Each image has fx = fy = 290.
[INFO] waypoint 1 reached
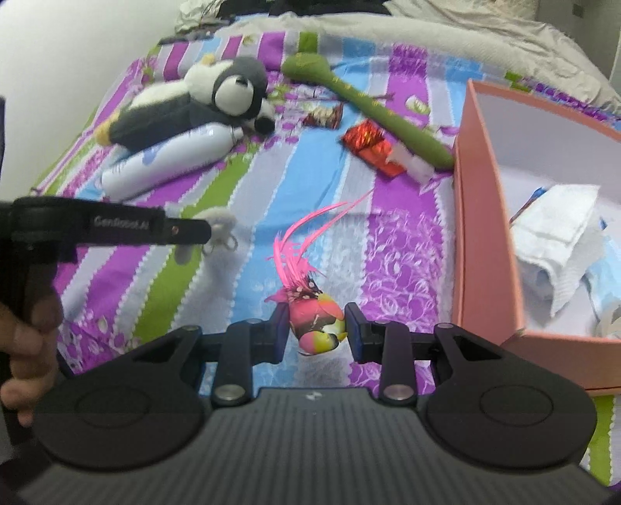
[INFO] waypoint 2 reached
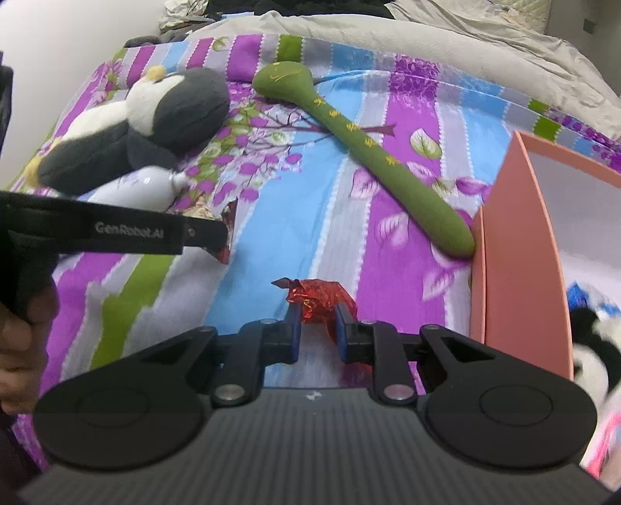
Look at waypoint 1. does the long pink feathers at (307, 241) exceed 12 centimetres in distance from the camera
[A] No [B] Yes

B

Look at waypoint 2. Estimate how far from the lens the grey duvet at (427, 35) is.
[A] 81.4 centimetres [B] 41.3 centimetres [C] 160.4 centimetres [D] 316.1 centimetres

B

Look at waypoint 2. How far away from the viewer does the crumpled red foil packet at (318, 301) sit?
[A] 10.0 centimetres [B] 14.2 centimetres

B

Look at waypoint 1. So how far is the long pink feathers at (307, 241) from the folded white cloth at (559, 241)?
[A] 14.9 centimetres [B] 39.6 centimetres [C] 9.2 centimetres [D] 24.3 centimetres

D

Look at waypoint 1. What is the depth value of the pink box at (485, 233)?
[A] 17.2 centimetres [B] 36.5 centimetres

A

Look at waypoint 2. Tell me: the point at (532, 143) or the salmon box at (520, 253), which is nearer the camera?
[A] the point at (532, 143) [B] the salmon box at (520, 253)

B

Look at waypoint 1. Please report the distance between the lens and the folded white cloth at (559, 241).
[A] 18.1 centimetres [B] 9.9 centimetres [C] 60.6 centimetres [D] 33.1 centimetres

A

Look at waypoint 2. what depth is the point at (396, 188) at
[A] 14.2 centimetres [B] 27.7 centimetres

B

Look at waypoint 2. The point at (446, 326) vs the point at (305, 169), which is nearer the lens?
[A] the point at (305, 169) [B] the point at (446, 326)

B

